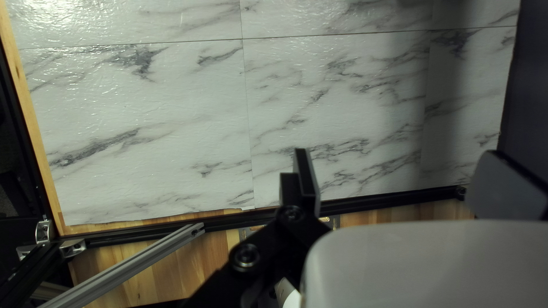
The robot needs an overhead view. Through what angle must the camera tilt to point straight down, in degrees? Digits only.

18

